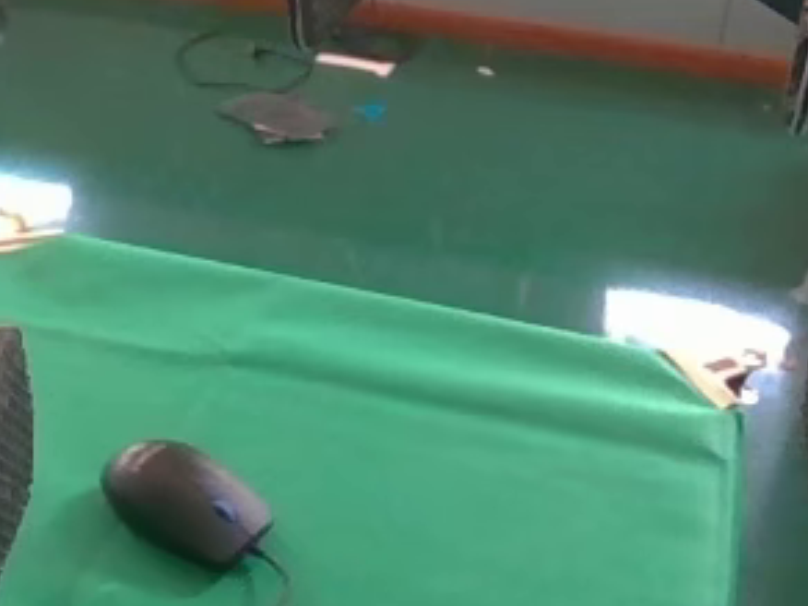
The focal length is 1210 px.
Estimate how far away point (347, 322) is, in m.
0.849
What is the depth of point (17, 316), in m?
0.837
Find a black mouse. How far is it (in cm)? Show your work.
Position in the image: (184, 502)
Edge pixels: (118, 455), (248, 549)
Apparent size = √((248 − 118)² + (549 − 455)²) = 160 px
Actual size ≈ 9.1 cm
Distance from the camera = focal length × actual size ÷ apparent size = 1210 × 9.1 ÷ 160 = 68.8 cm
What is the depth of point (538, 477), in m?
0.731
